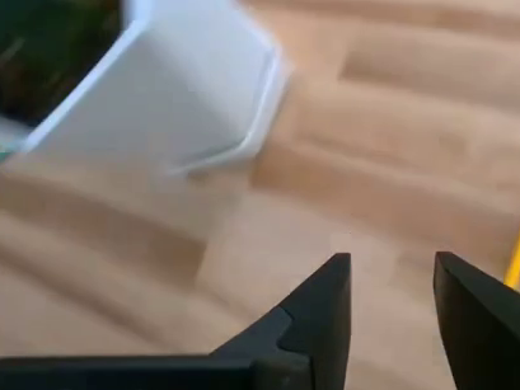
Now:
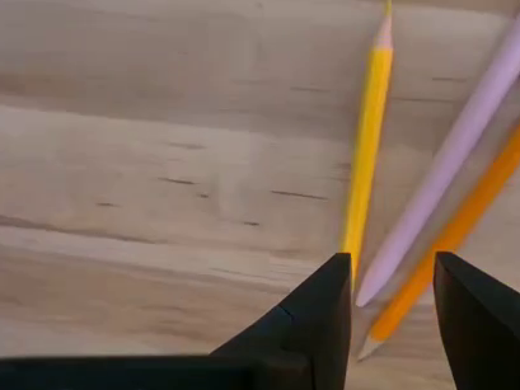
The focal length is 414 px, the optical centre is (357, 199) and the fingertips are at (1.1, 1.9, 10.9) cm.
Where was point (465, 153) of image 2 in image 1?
out of view
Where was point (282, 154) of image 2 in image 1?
[514, 127]
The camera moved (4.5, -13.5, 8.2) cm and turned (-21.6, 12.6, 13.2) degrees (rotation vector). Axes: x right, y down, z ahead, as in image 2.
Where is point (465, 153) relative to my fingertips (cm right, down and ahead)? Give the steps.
In image 1: out of view, so can't triangulate
Depth ≈ 14.1 cm
Right of the camera = (x - centre x) × depth / focal length = (465 - 357) × 14.1 / 414 = 3.7 cm
Down from the camera = (y - centre y) × depth / focal length = (153 - 199) × 14.1 / 414 = -1.6 cm
Offset = (right, down, depth) - fingertips = (3.7, -1.6, 14.1) - (1.1, 1.9, 10.9) = (2.6, -3.5, 3.2) cm
Would the fingertips close on that exact spot? no
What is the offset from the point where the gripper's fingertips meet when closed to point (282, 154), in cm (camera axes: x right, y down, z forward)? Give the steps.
In image 1: (514, 127)
Lens distortion: small
Without the rotation = (514, 127) rotated by (21.6, -12.6, -13.2) degrees = (392, -73)
Disparity in y = -73 - 154 = -227 px
Pixels from centre = -73 - 199 = -272 px
Depth = (focal length × move down - pixels from centre × move ahead) / disparity = (414 × (-13.5) - (-272) × 8.2) / (-227) = (-5589 - (-2230.4)) / (-227) = -3358.6 / (-227) = 14.8 cm
Right of the camera = (x - centre x) × depth / focal length = (282 - 357) × 14.8 / 414 = -2.7 cm
Down from the camera = (y - centre y) × depth / focal length = (154 - 199) × 14.8 / 414 = -1.6 cm
Offset = (right, down, depth) - fingertips = (-2.7, -1.6, 14.8) - (1.1, 1.9, 10.9) = (-3.8, -3.5, 3.9) cm
Would the fingertips close on that exact spot? no
